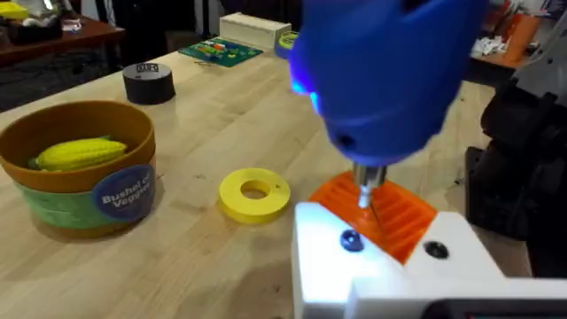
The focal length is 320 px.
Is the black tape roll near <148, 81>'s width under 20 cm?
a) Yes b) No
a
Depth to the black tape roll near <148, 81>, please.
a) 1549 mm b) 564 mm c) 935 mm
b
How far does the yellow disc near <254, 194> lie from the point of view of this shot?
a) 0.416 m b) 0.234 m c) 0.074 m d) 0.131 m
a
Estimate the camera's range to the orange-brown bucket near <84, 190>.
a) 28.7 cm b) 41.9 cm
a
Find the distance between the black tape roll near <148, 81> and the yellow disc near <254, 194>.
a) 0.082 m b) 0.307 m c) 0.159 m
b
